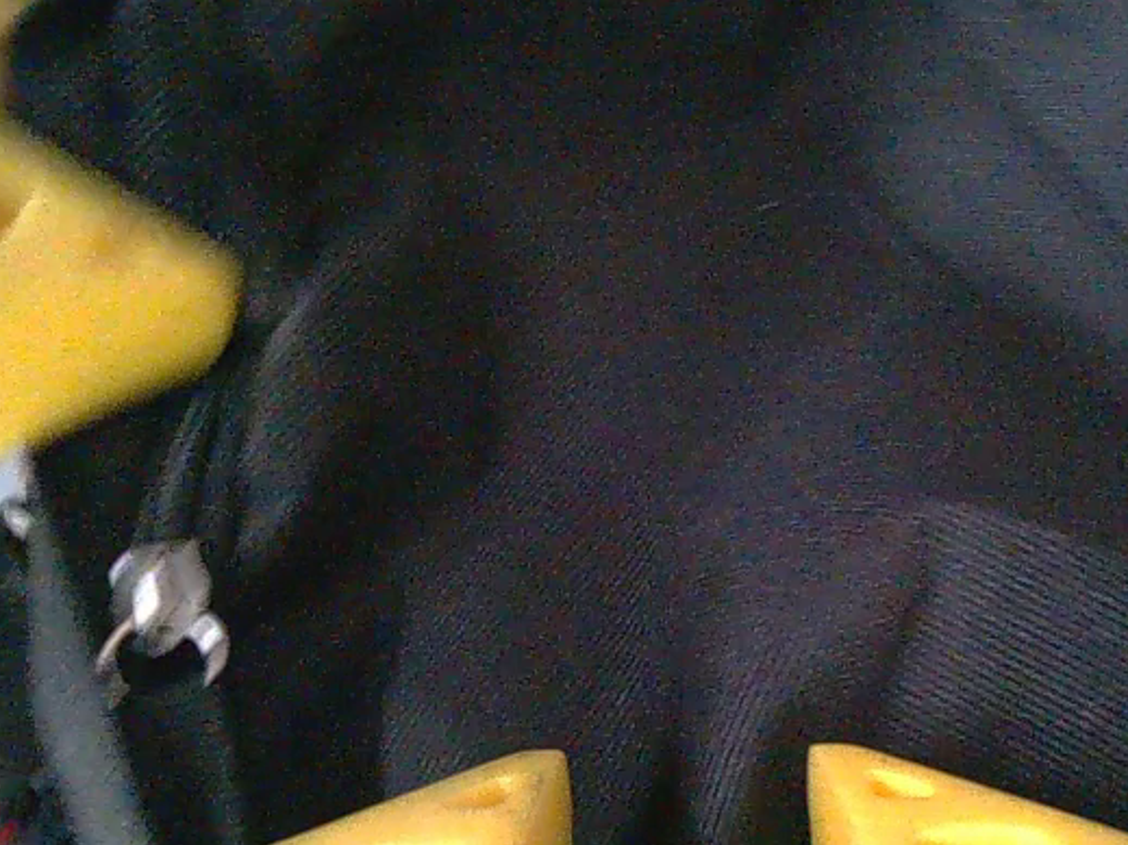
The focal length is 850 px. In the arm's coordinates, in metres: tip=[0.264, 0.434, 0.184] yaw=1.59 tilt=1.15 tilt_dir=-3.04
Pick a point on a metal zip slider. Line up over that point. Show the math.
Metal zip slider: pixel (159, 581)
Spot straight below the gripper: (699, 812)
Gap right in the picture ≈ -0.066 m
Gap up in the picture ≈ 0.027 m
Picture right, in the arm's axes = (cos(yaw), sin(yaw)) = (cos(1.59), sin(1.59)) = (-0.019, 1.000)
Picture up, in the arm's axes = (-sin(yaw), cos(yaw)) = (-1.000, -0.019)
Move = gap right · picture right + gap up · picture up = -0.066 · (-0.019, 1.000) + 0.027 · (-1.000, -0.019) = (-0.026, -0.067) m
Goal = tip + move = (0.264, 0.434) + (-0.026, -0.067) = (0.238, 0.367) m
Length of the move = √((-0.026)² + (-0.067)²) = 0.072 m
Lined up before moving (within 0.02 m)? 0.072 ≥ 0.02, so no
